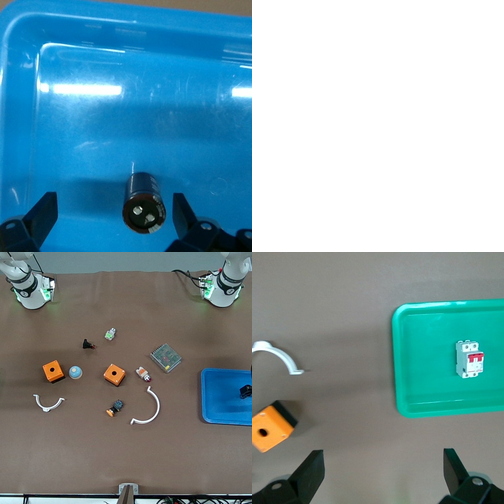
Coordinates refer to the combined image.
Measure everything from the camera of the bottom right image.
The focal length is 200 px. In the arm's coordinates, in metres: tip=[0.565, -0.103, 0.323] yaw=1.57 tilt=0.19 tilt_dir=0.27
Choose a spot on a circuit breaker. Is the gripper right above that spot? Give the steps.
Circuit breaker: at (469, 358)
Going straight down, the gripper lands at: (383, 363)
Offset right in the picture ~ 0.176 m
Offset up in the picture ~ 0.022 m
Picture right, in the arm's axes = (cos(yaw), sin(yaw)) = (cos(1.57), sin(1.57)) = (0.001, 1.000)
Picture up, in the arm's axes = (-sin(yaw), cos(yaw)) = (-1.000, 0.001)
Move = offset right * picture right + offset up * picture up = 0.176 * (0.001, 1.000) + 0.022 * (-1.000, 0.001) = (-0.022, 0.176) m
Target = tip + move = (0.565, -0.103) + (-0.022, 0.176) = (0.543, 0.073) m
Length of the move = sqrt((-0.022)**2 + 0.176**2) = 0.177 m
Lined up (within 0.02 m)? 0.177 >= 0.02, so no
